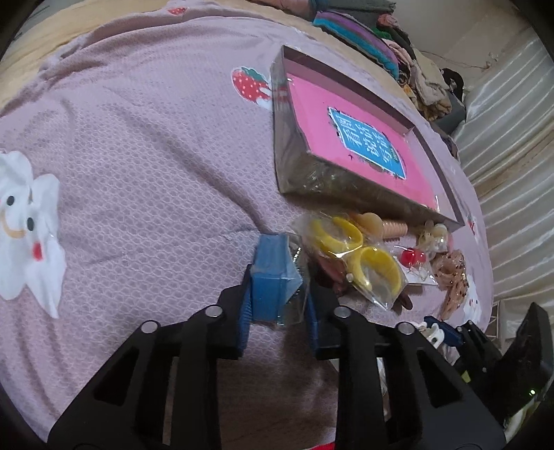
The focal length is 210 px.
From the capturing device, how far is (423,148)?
0.32 meters

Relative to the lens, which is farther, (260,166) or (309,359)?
(260,166)

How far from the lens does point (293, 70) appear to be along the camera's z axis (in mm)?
248

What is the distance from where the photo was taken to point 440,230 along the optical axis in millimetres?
183

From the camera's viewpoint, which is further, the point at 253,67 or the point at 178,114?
the point at 253,67

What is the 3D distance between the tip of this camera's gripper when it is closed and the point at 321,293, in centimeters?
4.6

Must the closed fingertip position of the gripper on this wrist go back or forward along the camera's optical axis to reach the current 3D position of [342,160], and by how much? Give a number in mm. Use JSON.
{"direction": "forward", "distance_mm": 65}

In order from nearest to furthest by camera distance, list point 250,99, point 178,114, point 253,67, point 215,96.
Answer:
1. point 178,114
2. point 215,96
3. point 250,99
4. point 253,67

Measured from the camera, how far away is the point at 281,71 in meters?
0.18

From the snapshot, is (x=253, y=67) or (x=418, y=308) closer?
(x=418, y=308)

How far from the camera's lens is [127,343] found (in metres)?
0.05

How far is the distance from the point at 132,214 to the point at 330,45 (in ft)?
2.75

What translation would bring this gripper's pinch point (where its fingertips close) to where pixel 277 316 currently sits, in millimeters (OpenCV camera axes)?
(1, 12, -33)

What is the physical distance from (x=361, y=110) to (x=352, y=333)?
13.62 inches

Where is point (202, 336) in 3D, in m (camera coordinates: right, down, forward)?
(-0.025, 0.039, 0.061)

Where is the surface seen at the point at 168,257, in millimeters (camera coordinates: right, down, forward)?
(-54, 18, 96)

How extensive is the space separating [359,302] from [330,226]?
0.196ft

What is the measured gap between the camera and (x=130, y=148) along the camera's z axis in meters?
0.10

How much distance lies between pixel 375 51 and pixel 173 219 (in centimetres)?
131.8

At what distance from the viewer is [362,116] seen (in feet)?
0.94

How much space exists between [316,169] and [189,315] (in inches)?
4.23

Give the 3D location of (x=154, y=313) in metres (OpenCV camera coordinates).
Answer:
(-0.058, 0.044, 0.083)

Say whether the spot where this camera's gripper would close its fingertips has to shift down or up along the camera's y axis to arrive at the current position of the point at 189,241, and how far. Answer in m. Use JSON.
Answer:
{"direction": "up", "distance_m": 0.024}

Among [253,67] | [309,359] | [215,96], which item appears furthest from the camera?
[253,67]

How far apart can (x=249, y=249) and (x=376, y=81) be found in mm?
681

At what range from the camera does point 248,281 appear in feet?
0.32

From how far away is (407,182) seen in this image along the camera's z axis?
253mm
